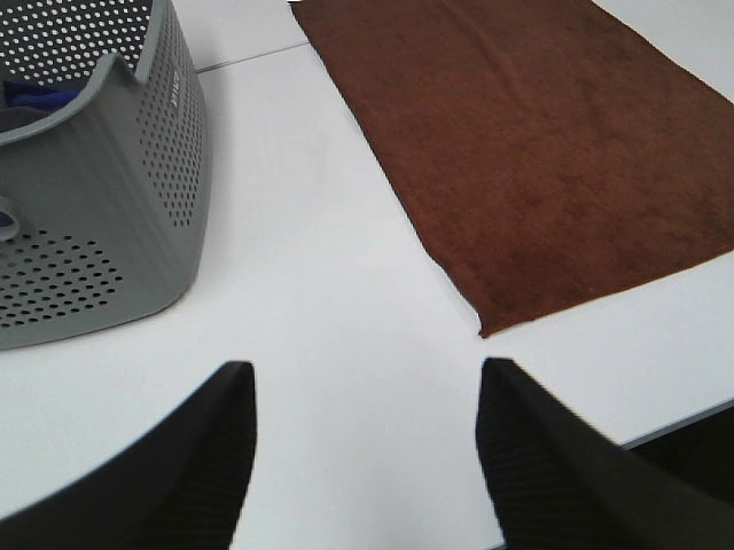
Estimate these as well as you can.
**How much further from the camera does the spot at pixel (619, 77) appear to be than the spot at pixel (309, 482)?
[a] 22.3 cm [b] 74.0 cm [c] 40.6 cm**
a

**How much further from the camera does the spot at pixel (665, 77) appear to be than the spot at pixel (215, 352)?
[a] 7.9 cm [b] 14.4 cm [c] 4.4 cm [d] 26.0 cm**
b

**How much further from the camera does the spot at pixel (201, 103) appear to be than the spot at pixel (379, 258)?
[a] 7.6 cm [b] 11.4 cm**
b

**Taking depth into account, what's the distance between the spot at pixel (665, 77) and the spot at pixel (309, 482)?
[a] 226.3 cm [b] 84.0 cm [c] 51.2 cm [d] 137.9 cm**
c

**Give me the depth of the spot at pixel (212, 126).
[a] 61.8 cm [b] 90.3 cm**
a

